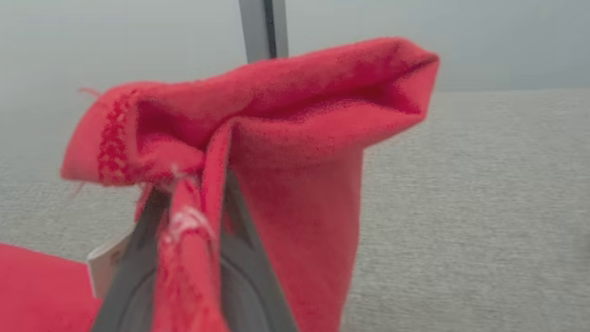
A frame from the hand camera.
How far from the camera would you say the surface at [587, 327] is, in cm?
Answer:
21.7 cm
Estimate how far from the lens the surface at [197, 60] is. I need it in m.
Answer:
0.733 m
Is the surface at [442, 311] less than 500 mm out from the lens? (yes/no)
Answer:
yes
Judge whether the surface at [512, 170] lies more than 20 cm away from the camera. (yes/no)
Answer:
yes
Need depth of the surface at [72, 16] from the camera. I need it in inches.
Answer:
27.2 in
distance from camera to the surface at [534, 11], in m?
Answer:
0.653 m
